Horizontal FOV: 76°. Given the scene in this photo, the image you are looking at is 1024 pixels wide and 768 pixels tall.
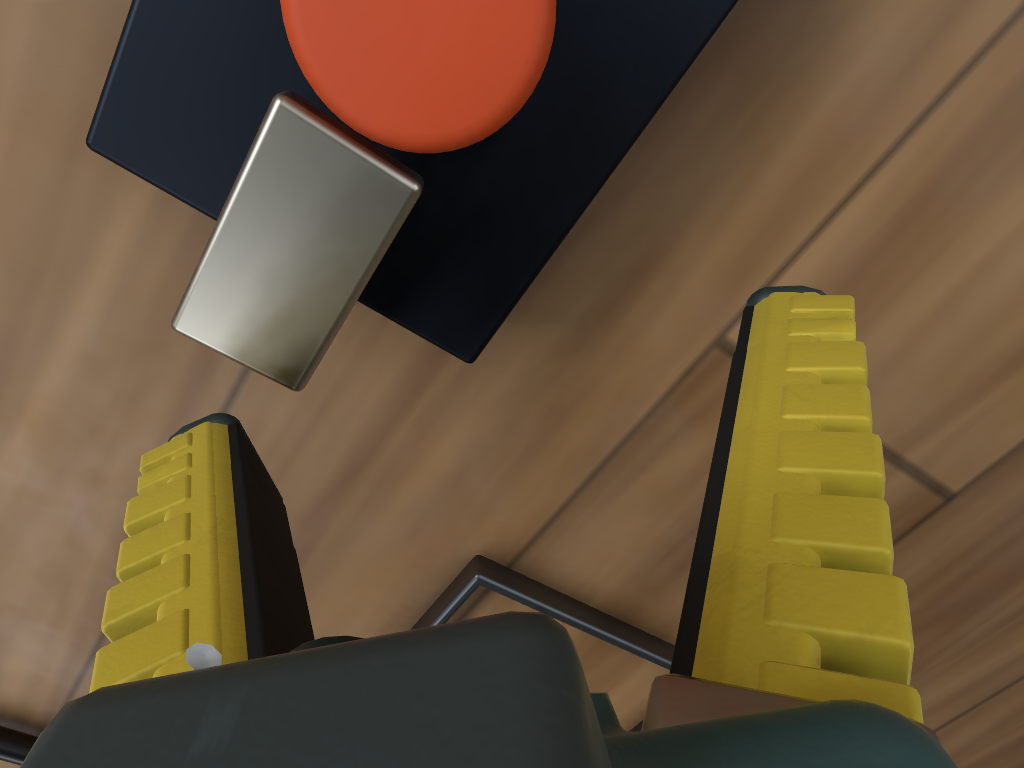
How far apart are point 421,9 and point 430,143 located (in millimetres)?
20

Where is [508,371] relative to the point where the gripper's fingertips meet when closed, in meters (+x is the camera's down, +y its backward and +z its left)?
(-0.009, -0.069, -0.002)

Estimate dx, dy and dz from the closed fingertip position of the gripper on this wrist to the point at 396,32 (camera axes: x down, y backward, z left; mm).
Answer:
(-61, 40, 15)

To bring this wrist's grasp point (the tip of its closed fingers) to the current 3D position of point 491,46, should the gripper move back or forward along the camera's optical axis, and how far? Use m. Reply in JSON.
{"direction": "back", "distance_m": 0.038}

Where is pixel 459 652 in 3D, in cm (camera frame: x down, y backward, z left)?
(1.4, -3.4, 0.3)

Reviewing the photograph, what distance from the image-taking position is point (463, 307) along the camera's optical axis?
0.531 feet

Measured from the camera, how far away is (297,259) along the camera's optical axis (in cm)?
12.8

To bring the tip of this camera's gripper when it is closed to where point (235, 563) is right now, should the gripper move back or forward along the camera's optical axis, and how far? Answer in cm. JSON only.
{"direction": "back", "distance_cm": 4.4}

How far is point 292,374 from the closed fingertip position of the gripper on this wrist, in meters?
0.04

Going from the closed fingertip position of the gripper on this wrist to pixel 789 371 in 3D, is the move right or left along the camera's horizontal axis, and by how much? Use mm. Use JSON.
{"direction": "right", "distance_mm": 47}

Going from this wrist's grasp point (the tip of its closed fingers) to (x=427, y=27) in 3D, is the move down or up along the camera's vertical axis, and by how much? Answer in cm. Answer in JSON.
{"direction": "up", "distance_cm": 6.2}

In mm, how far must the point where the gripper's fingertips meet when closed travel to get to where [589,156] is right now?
59

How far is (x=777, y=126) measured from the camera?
0.17 metres

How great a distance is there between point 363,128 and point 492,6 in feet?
0.09

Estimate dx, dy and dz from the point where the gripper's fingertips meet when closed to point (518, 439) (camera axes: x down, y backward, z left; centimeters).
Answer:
(1.4, -8.3, -0.6)

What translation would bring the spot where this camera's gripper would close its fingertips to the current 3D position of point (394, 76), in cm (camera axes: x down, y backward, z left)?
(-5.5, 3.6, 1.6)

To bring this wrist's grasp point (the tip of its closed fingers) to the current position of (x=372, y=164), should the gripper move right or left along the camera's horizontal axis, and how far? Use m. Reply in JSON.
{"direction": "left", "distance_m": 0.022}

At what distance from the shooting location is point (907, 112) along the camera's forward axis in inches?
6.86

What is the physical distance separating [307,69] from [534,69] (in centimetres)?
3.7

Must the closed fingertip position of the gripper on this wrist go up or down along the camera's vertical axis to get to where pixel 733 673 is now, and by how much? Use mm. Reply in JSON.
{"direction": "down", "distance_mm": 23}
